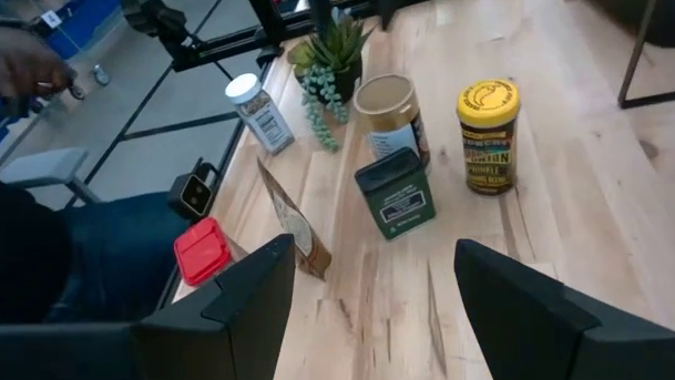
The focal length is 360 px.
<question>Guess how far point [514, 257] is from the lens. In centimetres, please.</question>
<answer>Its depth is about 30.9 centimeters.</answer>
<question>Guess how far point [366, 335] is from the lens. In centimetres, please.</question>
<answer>Its depth is about 31.3 centimeters.</answer>
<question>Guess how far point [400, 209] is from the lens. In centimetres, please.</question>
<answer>Its depth is about 33.9 centimeters.</answer>
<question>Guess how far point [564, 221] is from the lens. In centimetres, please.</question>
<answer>Its depth is about 31.3 centimeters.</answer>
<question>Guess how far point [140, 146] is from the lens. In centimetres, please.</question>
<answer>Its depth is about 225.5 centimeters.</answer>
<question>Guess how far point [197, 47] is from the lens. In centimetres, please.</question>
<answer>Its depth is about 81.8 centimeters.</answer>
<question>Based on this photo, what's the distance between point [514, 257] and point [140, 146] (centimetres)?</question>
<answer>It's about 240.9 centimeters.</answer>
